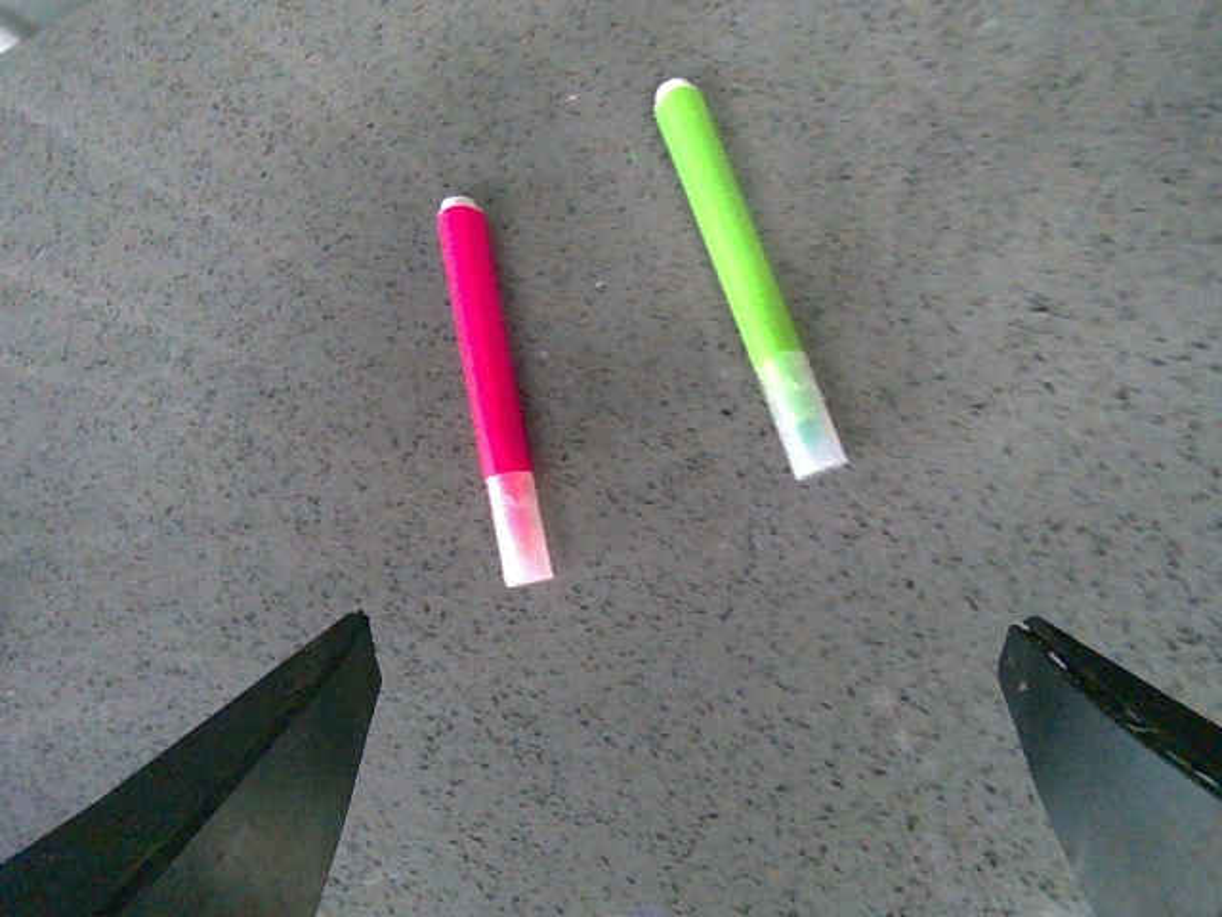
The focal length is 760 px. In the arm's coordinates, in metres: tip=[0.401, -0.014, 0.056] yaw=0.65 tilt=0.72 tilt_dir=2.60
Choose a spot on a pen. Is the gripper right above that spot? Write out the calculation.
Pen: pixel (503, 447)
Where the gripper would land: (771, 605)
Gap right in the image ≈ -0.081 m
Gap up in the image ≈ 0.047 m
Image right, in the arm's axes = (cos(yaw), sin(yaw)) = (cos(0.65), sin(0.65)) = (0.796, 0.605)
Image up, in the arm's axes = (-sin(yaw), cos(yaw)) = (-0.605, 0.796)
Move = gap right × image right + gap up × image up = -0.081 × (0.796, 0.605) + 0.047 × (-0.605, 0.796) = (-0.093, -0.012) m
New position = tip + move = (0.401, -0.014) + (-0.093, -0.012) = (0.308, -0.026) m
Length of the move = √((-0.093)² + (-0.012)²) = 0.094 m
Lined up (within 0.02 m)? 0.094 ≥ 0.02, so no
